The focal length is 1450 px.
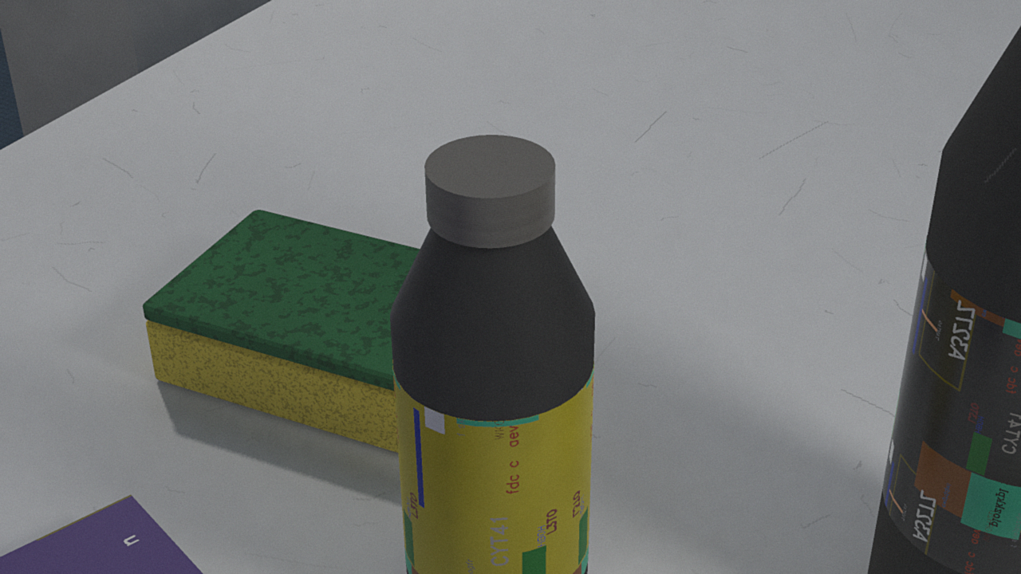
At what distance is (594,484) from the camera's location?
0.444 m

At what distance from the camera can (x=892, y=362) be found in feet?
1.624

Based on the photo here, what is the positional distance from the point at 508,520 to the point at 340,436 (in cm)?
11.8

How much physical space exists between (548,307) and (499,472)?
4.4cm

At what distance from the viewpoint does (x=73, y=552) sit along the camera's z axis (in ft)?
1.288

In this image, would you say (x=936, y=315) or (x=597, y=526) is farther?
(x=597, y=526)

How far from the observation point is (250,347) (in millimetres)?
459

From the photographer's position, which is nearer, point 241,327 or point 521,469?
point 521,469

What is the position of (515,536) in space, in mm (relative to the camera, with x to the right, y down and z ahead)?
(1, 62, 363)

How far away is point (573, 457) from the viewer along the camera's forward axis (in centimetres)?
36.0

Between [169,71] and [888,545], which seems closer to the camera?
[888,545]

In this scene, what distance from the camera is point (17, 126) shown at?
8.375 ft

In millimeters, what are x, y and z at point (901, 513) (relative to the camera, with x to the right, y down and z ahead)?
(99, 57, 366)

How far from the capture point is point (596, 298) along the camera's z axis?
52.9cm

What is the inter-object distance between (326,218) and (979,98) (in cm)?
31.3

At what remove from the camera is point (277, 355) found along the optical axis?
45.5cm

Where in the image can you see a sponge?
(287,324)

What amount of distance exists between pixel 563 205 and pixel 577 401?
0.240m
